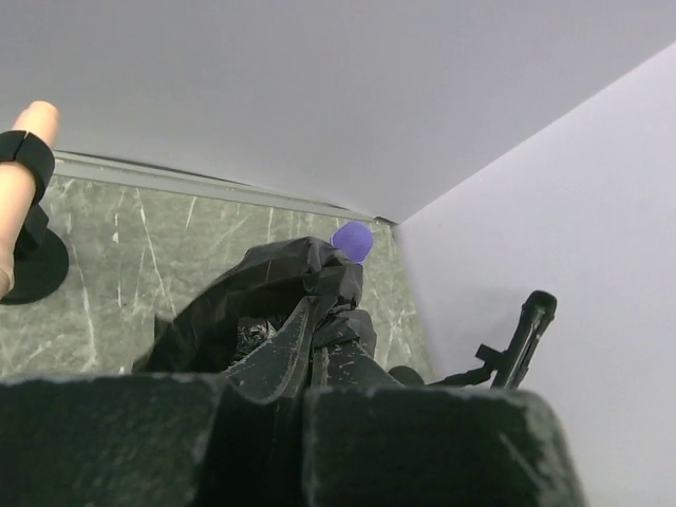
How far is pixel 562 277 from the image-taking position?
0.729 m

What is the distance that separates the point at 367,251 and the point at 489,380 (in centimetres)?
34.1

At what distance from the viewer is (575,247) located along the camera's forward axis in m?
0.714

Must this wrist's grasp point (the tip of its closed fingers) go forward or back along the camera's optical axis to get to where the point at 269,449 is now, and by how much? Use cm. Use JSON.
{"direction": "back", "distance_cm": 9.6}

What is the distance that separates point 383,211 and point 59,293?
0.665 m

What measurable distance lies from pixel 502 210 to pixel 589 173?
0.167 meters

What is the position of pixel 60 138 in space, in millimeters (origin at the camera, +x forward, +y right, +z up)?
(583, -393, 167)

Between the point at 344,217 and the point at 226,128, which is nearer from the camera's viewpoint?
the point at 226,128

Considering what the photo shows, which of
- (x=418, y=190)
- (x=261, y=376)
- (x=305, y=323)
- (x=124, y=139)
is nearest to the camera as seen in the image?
(x=261, y=376)

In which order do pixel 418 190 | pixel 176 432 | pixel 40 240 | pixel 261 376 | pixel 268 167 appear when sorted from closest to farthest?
pixel 176 432, pixel 261 376, pixel 40 240, pixel 268 167, pixel 418 190

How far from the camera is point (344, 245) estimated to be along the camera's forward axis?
0.484m

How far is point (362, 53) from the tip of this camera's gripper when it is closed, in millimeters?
488

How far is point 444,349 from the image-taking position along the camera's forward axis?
91.2 centimetres

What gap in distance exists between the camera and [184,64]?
0.507 m

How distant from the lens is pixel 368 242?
48.6 cm

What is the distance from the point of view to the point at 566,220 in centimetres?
72.7

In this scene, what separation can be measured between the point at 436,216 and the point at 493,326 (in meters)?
0.277

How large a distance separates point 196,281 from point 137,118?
24.8cm

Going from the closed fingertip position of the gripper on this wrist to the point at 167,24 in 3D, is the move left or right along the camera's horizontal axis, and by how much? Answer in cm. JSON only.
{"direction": "left", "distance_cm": 18.2}

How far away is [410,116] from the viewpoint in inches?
26.65

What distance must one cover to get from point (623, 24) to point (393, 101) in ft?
1.089

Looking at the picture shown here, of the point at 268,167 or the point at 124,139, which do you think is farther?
the point at 268,167

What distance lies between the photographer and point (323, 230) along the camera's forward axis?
85.5 cm

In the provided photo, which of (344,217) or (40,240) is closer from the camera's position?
(40,240)

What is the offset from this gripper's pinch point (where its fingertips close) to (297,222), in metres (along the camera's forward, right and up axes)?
(0.671, -0.072, 0.085)

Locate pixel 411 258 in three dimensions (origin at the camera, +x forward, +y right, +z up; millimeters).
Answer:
(997, 180, -5)

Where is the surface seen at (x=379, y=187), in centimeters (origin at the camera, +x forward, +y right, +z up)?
(87.3, 9.1, 14.5)
